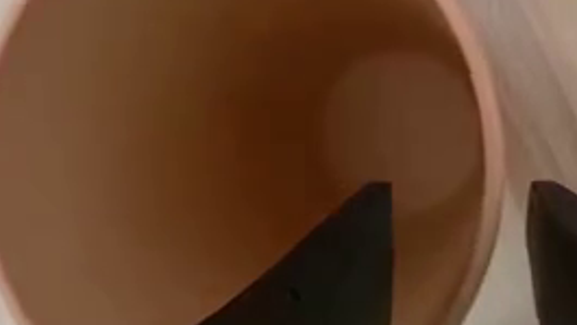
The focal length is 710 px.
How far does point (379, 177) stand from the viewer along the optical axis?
0.215 m

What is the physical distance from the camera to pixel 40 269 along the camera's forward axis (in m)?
0.116

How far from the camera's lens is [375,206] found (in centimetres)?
9.5

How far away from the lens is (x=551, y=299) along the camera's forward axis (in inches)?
3.63

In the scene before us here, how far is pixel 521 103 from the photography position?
204mm

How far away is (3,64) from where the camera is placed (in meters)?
0.112

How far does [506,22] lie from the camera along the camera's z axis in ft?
0.671

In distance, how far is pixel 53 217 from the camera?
12.2 centimetres
